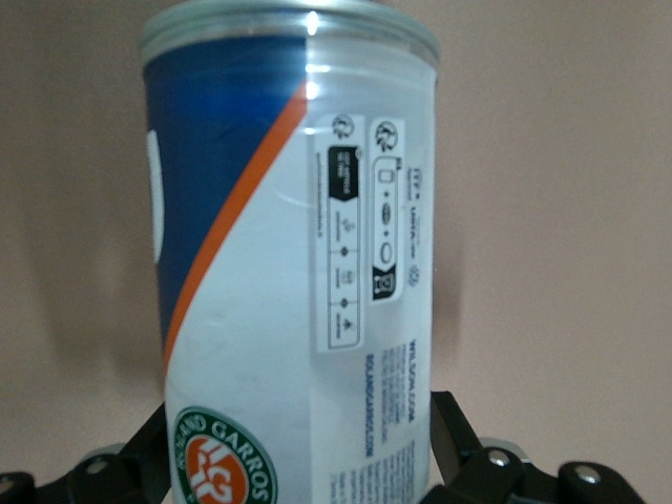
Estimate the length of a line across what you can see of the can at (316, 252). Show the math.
True span ≈ 7.0 cm
Opposite edges: (154, 252), (431, 252)
Span in pixels = 431 − 154 = 277 px
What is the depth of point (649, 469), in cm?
18.5
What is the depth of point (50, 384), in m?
0.145
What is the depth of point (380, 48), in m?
0.090
